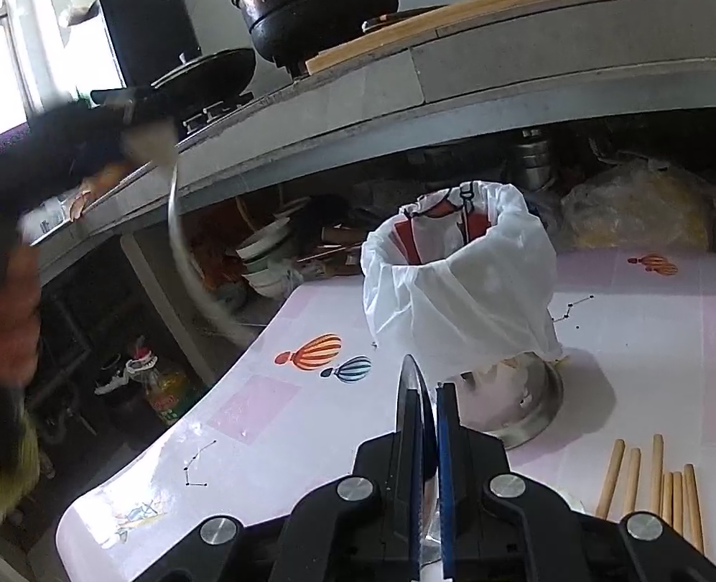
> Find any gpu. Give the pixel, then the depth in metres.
Not in the image.
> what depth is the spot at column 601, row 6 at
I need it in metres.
Around 0.251 m.
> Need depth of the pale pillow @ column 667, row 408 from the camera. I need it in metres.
Not in view.
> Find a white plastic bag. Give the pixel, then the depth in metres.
column 467, row 279, 0.252 m
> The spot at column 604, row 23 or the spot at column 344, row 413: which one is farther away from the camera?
The spot at column 344, row 413.
